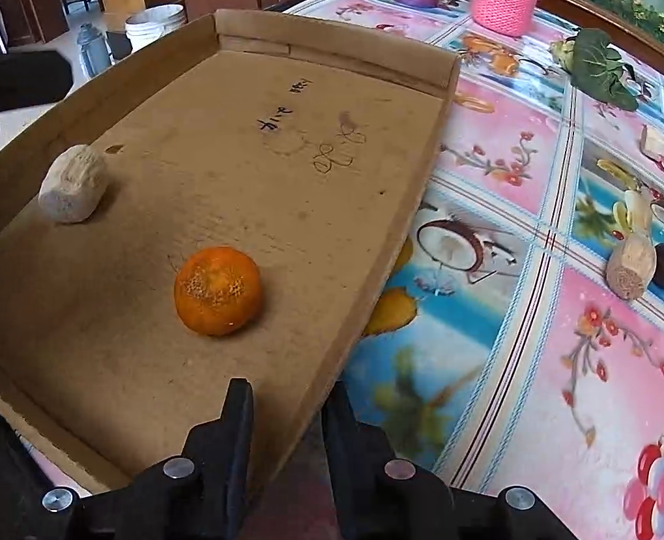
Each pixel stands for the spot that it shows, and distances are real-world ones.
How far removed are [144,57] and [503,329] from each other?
277mm

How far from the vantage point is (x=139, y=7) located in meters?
1.578

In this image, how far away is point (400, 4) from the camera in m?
0.421

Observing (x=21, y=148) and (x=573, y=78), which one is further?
(x=573, y=78)

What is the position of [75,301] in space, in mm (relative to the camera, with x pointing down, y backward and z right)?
(13, -147, -110)

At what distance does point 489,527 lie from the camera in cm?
6.5

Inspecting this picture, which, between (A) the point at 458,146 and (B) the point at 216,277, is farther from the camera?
(A) the point at 458,146

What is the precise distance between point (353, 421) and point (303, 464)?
4.1 cm

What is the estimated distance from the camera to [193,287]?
131 millimetres

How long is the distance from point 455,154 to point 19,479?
0.902 ft

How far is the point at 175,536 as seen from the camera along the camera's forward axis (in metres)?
0.058

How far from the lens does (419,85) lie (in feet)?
0.866

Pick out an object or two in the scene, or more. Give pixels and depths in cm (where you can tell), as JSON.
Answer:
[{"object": "pale beige chunk", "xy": [73, 183], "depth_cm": 15.6}, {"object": "shallow cardboard tray", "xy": [438, 111]}, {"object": "orange", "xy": [218, 291], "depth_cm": 13.1}]

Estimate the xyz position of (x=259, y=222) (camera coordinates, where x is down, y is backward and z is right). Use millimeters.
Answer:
(-22, -180, -33)

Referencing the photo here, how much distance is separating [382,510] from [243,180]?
166mm

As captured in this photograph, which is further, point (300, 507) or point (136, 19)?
point (136, 19)

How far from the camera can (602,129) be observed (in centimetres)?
27.9

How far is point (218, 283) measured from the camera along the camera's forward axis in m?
0.132
